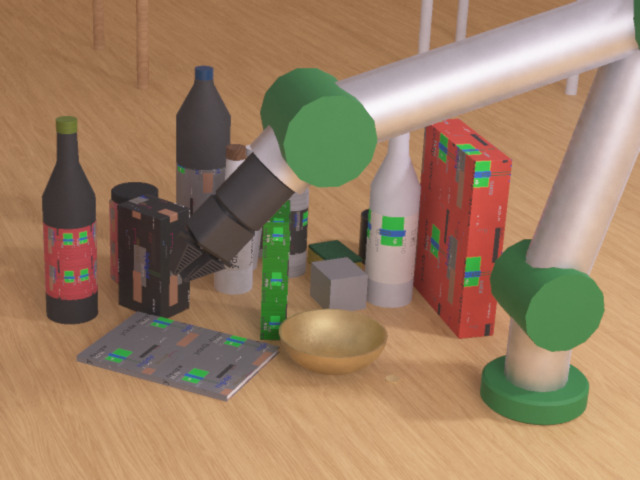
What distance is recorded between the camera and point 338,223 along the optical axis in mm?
2304

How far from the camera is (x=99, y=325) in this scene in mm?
1890

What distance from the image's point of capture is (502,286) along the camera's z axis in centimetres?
168.6

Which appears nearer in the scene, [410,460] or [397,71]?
[397,71]

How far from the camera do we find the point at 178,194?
211.0 centimetres

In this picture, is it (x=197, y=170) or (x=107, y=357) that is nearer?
(x=107, y=357)

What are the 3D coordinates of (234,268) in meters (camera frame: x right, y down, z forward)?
(-0.132, 0.044, 1.992)

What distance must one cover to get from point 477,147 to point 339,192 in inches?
24.66

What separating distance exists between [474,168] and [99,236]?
71.7cm

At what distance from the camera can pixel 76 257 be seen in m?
1.85

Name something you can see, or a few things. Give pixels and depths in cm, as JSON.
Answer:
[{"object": "box", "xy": [460, 225], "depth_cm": 186.5}, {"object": "bottle", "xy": [392, 228], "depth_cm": 194.1}]

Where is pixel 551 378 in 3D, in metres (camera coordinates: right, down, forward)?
(0.302, 0.181, 1.688)

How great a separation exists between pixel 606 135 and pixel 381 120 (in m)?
0.30

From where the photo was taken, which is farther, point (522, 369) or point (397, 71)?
point (522, 369)

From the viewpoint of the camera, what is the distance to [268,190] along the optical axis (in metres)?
1.48

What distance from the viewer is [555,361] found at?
1.68m

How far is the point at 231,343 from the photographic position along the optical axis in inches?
72.30

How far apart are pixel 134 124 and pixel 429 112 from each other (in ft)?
4.58
